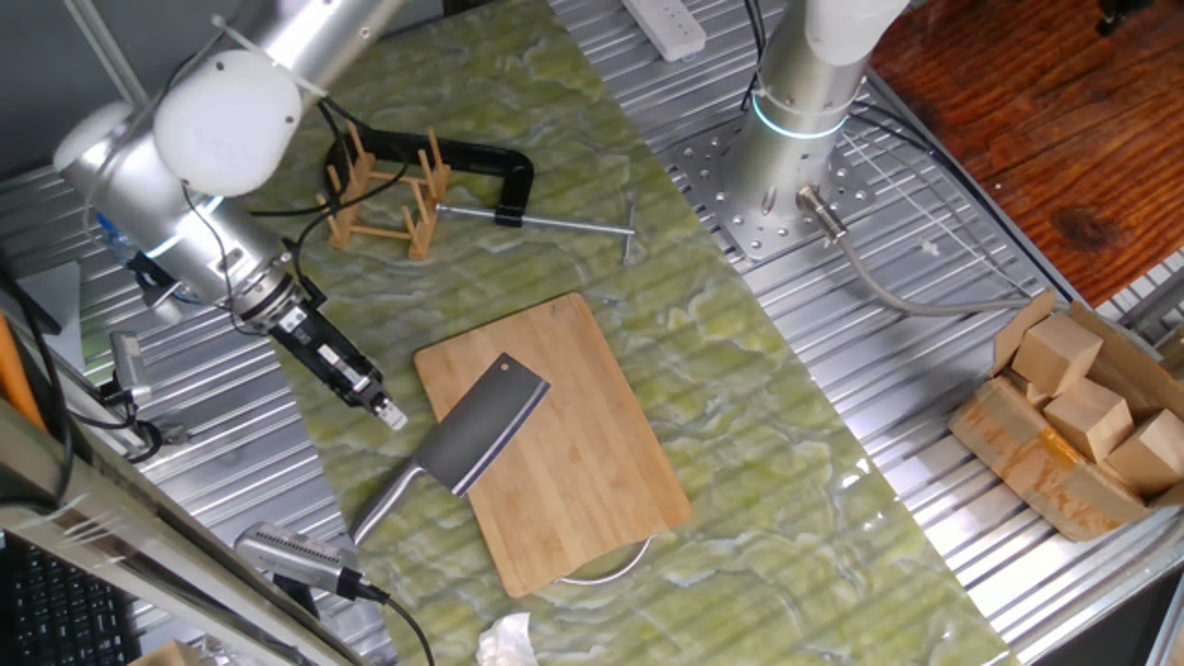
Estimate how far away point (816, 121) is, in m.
1.055
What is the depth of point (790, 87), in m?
1.018
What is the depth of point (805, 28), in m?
0.938
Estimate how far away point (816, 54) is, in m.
0.961
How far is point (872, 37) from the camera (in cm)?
94.7
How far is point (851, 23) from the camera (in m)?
0.914
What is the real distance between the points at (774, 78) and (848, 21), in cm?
13.4
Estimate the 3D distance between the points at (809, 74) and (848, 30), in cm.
7.7
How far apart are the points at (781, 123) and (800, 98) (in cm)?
4.9
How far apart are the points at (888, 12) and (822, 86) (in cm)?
11.5
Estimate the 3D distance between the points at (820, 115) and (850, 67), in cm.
7.7
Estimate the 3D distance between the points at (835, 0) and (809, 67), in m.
0.106
